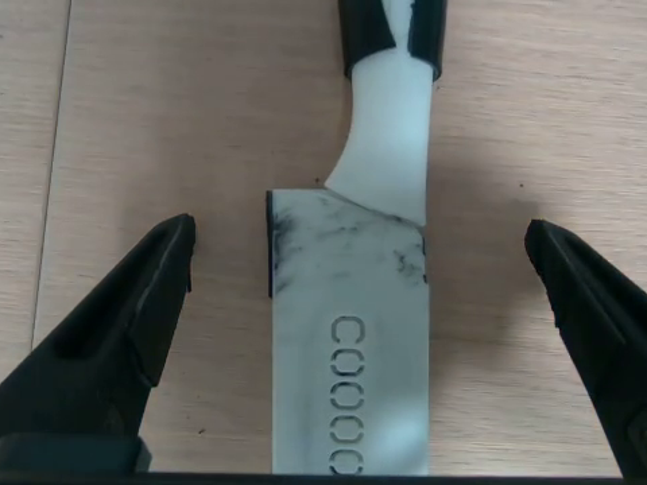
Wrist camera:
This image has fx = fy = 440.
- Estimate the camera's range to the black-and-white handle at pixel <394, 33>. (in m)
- 0.133 m
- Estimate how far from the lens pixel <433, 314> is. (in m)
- 0.151 m
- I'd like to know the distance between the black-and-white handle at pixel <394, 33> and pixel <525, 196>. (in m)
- 0.073 m
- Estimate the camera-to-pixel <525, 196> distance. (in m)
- 0.156 m
